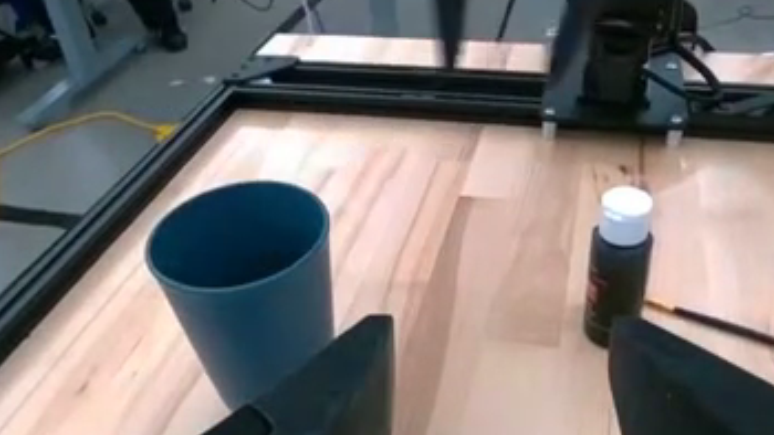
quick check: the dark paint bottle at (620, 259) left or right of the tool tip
right

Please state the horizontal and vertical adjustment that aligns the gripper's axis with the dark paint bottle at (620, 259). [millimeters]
right: 86 mm and down: 94 mm

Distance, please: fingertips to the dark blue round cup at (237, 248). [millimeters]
291 mm

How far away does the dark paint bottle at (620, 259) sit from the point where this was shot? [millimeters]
391 mm

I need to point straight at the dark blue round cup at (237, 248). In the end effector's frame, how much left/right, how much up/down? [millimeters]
left: 118 mm and down: 82 mm

